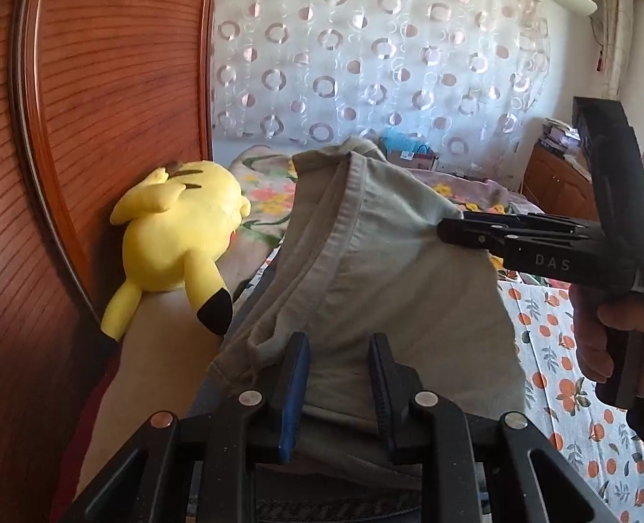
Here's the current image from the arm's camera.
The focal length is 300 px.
wooden cabinet pixel - x=558, y=183
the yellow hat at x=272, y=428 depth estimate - Not visible
the yellow plush toy camera range - 0.484 metres
the spot at x=212, y=252 depth from viewpoint - 0.540 metres
line length the spot at x=297, y=94 to the spot at x=172, y=242 - 1.562 metres
farther one between the spot at x=516, y=156 and the patterned curtain at x=370, y=58 - The spot at x=516, y=156
